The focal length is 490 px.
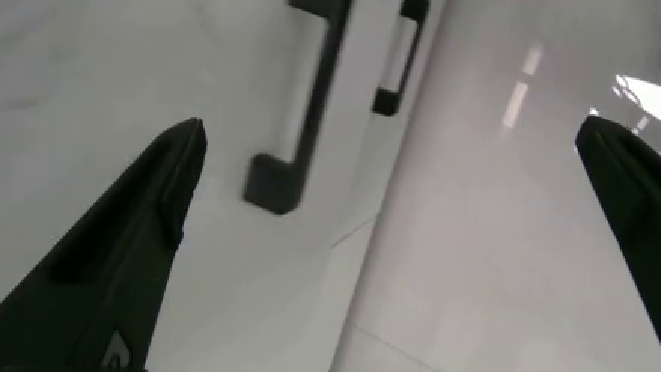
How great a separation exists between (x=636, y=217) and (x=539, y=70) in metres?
0.500

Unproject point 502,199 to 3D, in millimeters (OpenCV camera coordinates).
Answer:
(212, 17, 602)

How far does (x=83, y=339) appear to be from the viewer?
0.074m

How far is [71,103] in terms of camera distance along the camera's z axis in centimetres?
18.1

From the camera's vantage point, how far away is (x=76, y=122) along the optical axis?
0.608 ft

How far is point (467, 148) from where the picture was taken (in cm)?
61.5

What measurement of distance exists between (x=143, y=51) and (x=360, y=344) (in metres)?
0.627

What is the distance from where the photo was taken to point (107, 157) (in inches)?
7.89

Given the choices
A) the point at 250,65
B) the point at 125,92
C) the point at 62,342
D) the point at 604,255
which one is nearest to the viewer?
the point at 62,342

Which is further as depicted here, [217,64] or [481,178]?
[481,178]

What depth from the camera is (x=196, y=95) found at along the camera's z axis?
22.6 cm

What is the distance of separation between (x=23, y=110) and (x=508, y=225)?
0.545m

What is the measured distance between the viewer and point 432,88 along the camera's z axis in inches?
18.91

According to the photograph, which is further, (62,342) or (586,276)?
(586,276)

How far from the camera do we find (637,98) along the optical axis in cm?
50.5

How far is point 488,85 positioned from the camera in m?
0.587

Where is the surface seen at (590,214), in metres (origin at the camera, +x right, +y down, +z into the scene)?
(0.298, 0.033, 0.551)

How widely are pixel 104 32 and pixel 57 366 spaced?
144mm

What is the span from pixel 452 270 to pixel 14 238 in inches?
21.66

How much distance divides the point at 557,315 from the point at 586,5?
361 millimetres

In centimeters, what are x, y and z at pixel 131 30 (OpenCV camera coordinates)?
(-7.5, -5.9, 18.9)

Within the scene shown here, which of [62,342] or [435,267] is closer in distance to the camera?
[62,342]

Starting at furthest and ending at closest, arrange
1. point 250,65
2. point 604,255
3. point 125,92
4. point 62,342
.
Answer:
point 604,255 > point 250,65 > point 125,92 > point 62,342
